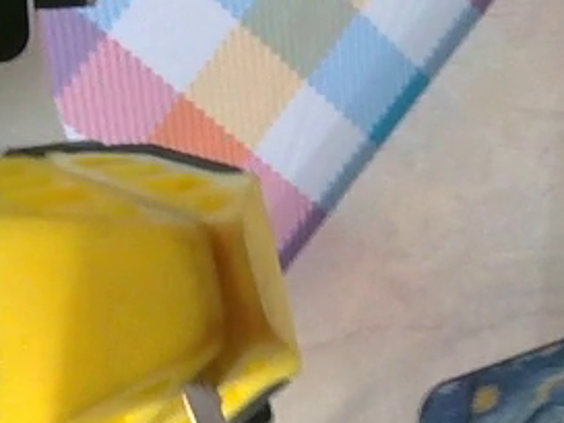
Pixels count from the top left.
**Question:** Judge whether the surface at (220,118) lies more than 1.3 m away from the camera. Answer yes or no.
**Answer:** No

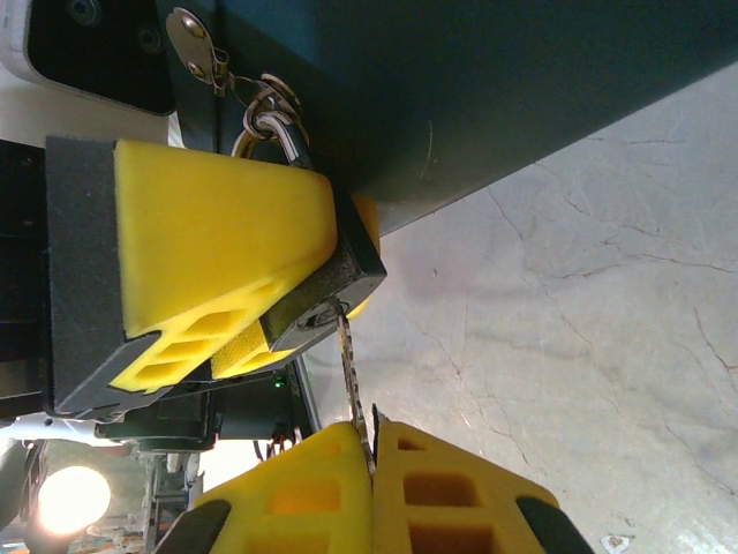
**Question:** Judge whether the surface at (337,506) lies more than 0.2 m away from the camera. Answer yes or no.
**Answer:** No

